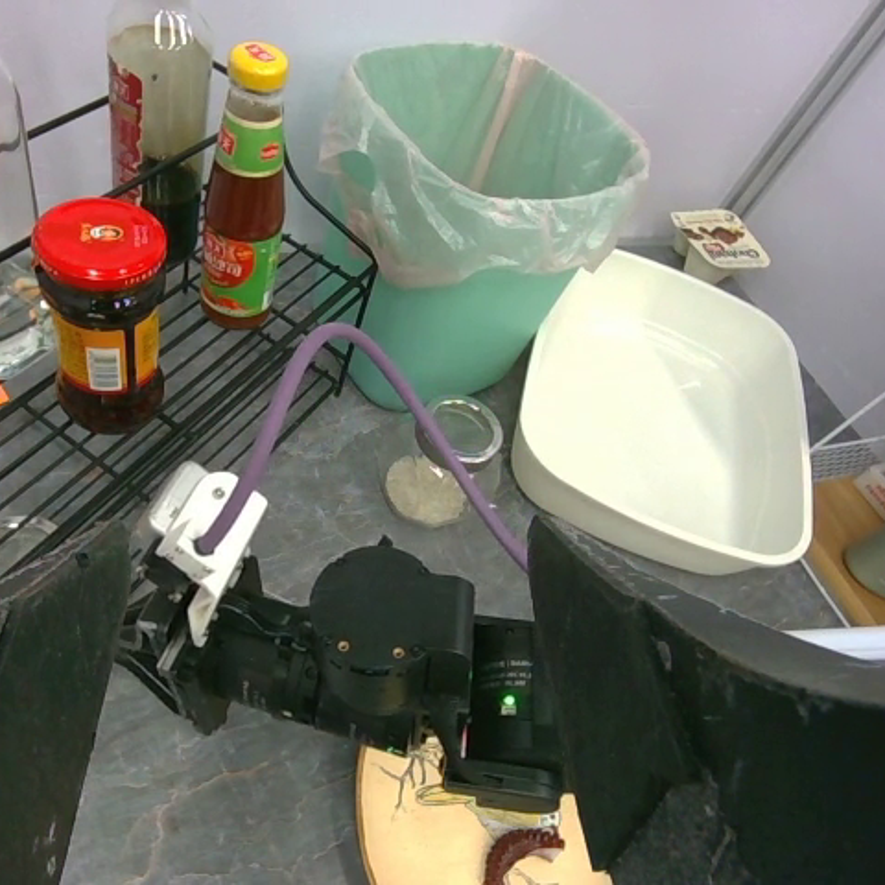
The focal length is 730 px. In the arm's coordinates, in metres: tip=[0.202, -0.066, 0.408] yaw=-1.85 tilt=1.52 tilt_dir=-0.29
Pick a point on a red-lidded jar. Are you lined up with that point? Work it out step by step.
Red-lidded jar: at (98, 247)
Going straight down, the gripper lands at: (219, 843)
Gap right in the image ~ -0.096 m
Gap up in the image ~ 0.223 m
Image right, in the arm's axes = (cos(yaw), sin(yaw)) = (cos(-1.85), sin(-1.85)) = (-0.276, -0.961)
Image up, in the arm's axes = (-sin(yaw), cos(yaw)) = (0.961, -0.276)
Move = gap right * image right + gap up * image up = -0.096 * (-0.276, -0.961) + 0.223 * (0.961, -0.276) = (0.241, 0.031) m
Goal = tip + move = (0.202, -0.066) + (0.241, 0.031) = (0.443, -0.035) m
Distance to move = sqrt(0.241**2 + 0.031**2) = 0.243 m
Lined up (within 0.02 m)? 0.243 >= 0.02, so no
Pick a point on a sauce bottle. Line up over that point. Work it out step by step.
Sauce bottle: at (246, 188)
Going straight down, the gripper lands at: (219, 843)
Gap right in the image ~ -0.028 m (as if seen from straight overhead; perspective puts the point's pixel right of the landing spot)
Gap up in the image ~ 0.318 m
Image right, in the arm's axes = (cos(yaw), sin(yaw)) = (cos(-1.85), sin(-1.85)) = (-0.276, -0.961)
Image up, in the arm's axes = (-sin(yaw), cos(yaw)) = (0.961, -0.276)
Move = gap right * image right + gap up * image up = -0.028 * (-0.276, -0.961) + 0.318 * (0.961, -0.276) = (0.313, -0.061) m
Goal = tip + move = (0.202, -0.066) + (0.313, -0.061) = (0.515, -0.127) m
Distance to move = sqrt(0.313**2 + (-0.061)**2) = 0.319 m
Lined up before the move (within 0.02 m)? 0.319 >= 0.02, so no
